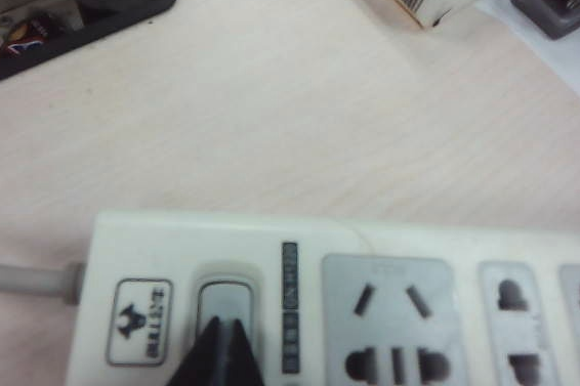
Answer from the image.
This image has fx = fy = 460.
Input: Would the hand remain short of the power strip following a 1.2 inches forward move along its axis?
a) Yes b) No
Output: b
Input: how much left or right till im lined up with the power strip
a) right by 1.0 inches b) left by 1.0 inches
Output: a
